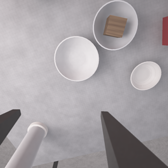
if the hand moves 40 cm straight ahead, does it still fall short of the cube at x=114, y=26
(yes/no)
no
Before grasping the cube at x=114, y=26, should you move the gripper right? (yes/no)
yes
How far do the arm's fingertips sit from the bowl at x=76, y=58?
It's 33.5 cm.
